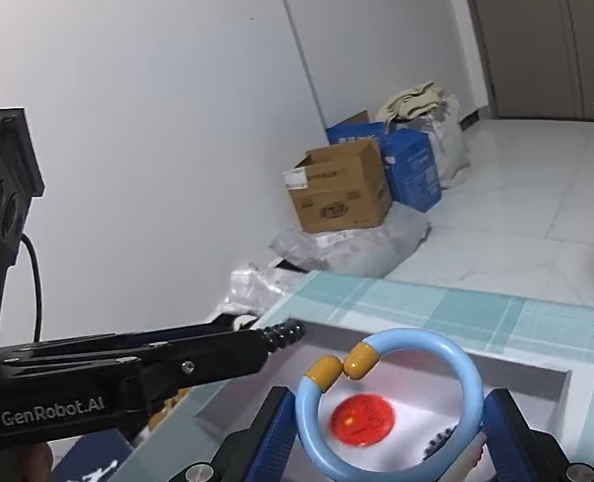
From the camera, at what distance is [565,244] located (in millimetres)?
921

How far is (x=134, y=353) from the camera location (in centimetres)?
11.9

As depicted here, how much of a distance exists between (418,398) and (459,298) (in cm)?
11.8

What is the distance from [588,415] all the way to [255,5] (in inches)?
51.53

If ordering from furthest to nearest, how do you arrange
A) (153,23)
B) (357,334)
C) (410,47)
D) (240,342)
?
(410,47)
(153,23)
(357,334)
(240,342)

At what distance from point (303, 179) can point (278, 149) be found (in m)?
0.17

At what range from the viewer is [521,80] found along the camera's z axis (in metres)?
1.94

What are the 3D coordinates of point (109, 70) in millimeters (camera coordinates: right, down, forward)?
(-494, -433, 853)

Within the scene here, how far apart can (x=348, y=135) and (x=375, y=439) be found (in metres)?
1.21

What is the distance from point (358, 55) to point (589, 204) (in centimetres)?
104.1

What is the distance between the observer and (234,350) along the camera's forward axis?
0.482 ft

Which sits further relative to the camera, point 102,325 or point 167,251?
point 167,251

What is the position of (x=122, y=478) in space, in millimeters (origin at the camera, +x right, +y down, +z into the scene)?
(-156, 181, 257)

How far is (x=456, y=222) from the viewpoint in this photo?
1239mm

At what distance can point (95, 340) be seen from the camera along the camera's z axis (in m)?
0.17

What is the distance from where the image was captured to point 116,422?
9.2 centimetres

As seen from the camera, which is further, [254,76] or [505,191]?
[505,191]

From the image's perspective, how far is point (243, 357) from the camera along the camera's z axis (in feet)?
0.49

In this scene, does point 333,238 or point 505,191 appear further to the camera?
point 505,191

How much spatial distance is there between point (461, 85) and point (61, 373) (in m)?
2.42

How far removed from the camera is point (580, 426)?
15.9cm

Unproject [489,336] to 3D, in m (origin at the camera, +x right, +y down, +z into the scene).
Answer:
(0.137, 0.068, 0.253)

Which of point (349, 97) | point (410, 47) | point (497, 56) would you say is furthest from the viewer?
point (497, 56)
